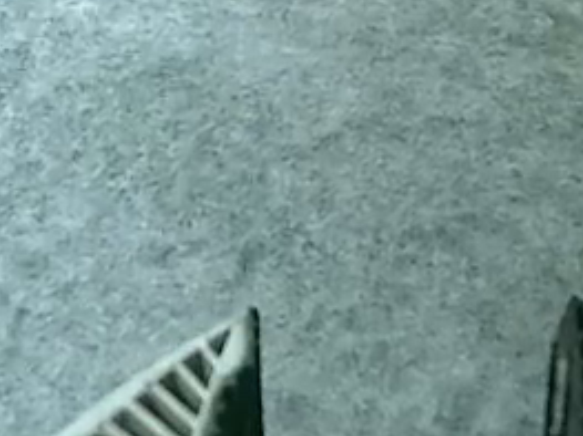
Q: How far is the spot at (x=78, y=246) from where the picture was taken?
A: 21.4 cm
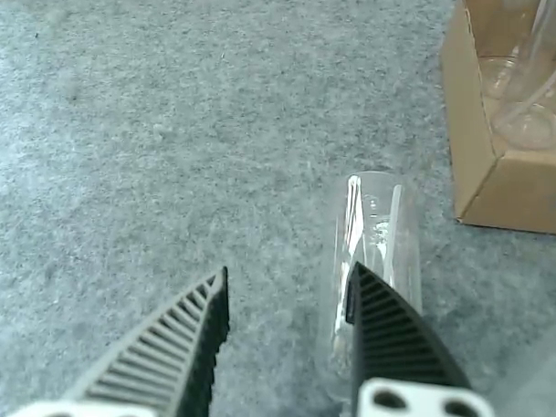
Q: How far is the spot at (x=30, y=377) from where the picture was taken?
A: 17.5 cm
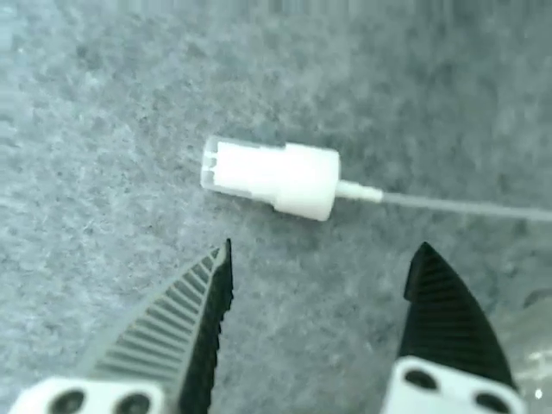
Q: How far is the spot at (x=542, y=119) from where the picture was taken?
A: 12.5 cm
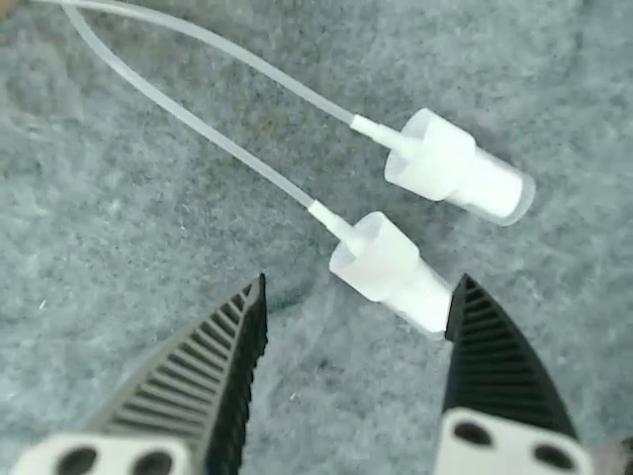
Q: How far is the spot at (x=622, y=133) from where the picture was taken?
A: 13.5 cm
